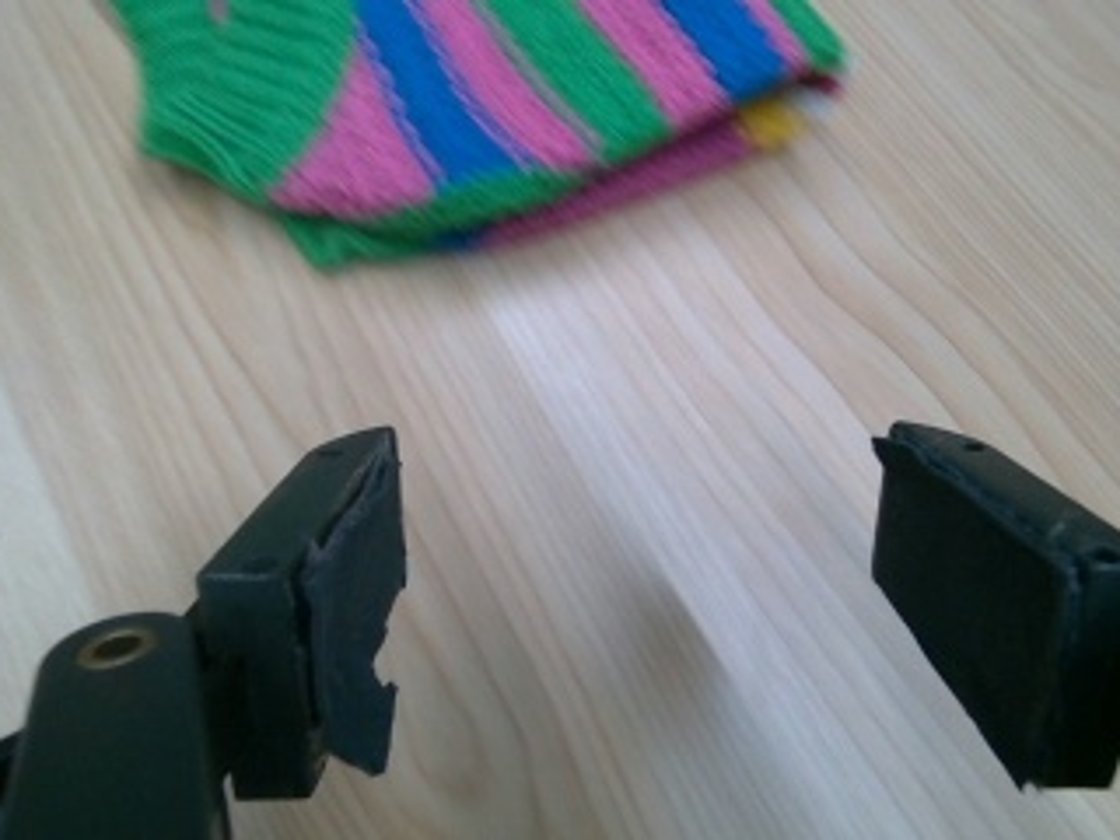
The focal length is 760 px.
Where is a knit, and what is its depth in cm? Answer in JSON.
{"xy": [425, 124], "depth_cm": 14.9}
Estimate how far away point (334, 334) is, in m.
0.140
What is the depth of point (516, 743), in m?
0.121
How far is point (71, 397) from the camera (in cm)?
12.7
